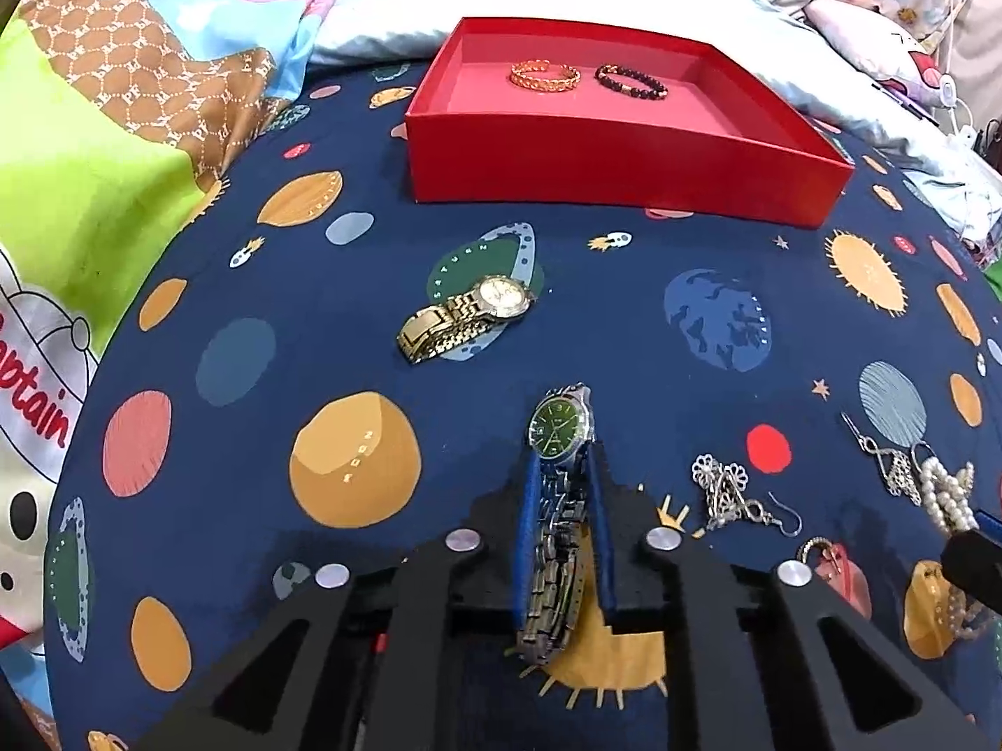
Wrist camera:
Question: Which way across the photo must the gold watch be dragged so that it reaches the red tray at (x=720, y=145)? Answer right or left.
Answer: right

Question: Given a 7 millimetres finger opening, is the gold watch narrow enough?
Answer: no

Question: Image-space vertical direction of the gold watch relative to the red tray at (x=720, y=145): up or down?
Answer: down

